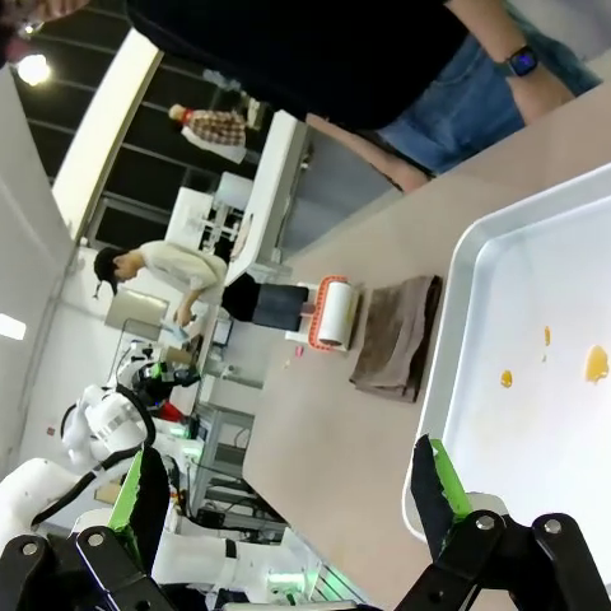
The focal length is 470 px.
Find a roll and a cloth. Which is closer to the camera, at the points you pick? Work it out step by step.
Roll: pixel (336, 318), depth ≈ 77.6 cm
Cloth: pixel (392, 355), depth ≈ 62.8 cm
Comparison: 62.8 < 77.6
Answer: cloth
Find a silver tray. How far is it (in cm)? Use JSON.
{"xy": [573, 261], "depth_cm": 36.9}
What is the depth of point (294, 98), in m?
0.69
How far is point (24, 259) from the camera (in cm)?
391.4
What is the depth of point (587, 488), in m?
0.29
